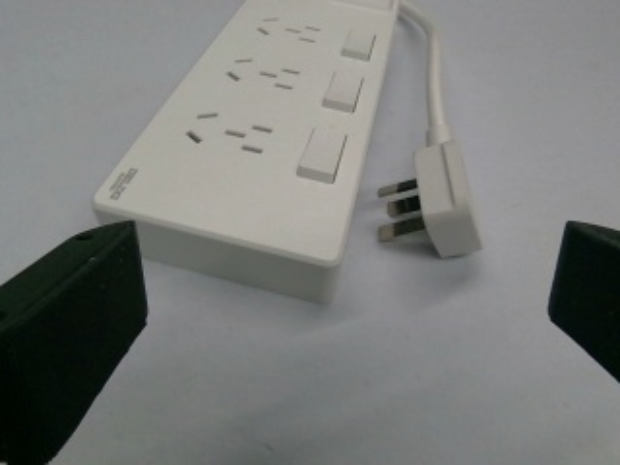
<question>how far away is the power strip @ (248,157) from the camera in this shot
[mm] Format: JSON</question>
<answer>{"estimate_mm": 157}</answer>
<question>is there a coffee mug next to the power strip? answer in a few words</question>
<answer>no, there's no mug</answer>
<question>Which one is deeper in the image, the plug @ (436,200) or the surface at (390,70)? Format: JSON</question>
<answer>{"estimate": "surface at (390,70)"}</answer>
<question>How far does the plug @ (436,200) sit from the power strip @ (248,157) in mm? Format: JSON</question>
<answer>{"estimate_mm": 70}</answer>
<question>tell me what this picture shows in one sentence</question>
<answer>a white power strip with sockets and rocker switches lies on a pale surface beside its plug, with two dark gripper fingers at the edges of the view.</answer>
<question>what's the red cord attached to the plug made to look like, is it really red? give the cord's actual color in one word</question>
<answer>white</answer>
